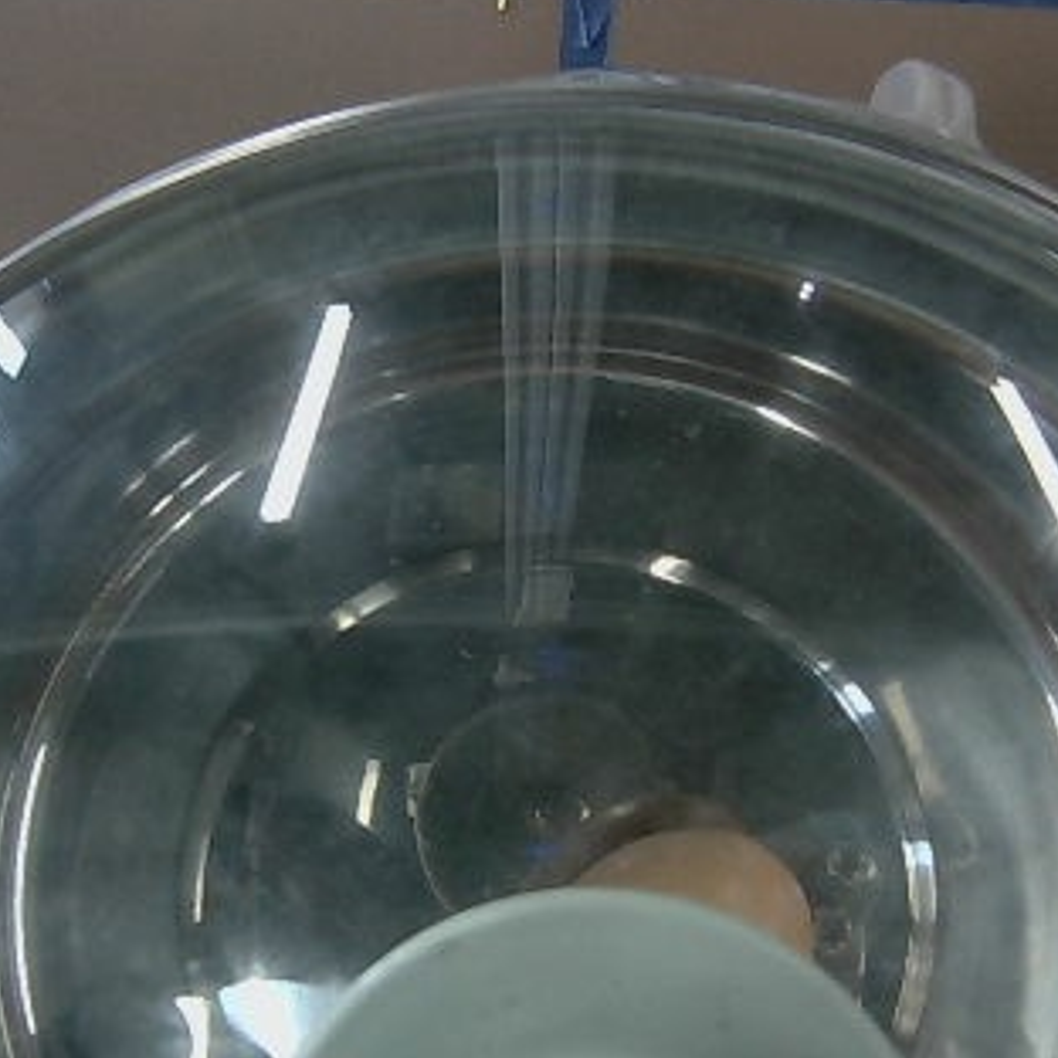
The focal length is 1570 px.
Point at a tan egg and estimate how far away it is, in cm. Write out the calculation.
Location: (717, 866)
Endpoints: (621, 845), (805, 905)
Apparent size = sqrt((805 - 621)^2 + (905 - 845)^2) = 194 px
True size: about 3.5 cm
Distance from the camera = focal length * true size / apparent size = 1570 * 3.5 / 194 = 28.3 cm
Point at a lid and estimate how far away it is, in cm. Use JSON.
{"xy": [445, 493], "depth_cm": 26.2}
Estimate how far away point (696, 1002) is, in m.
0.154
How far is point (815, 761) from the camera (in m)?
0.280
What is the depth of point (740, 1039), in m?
0.152
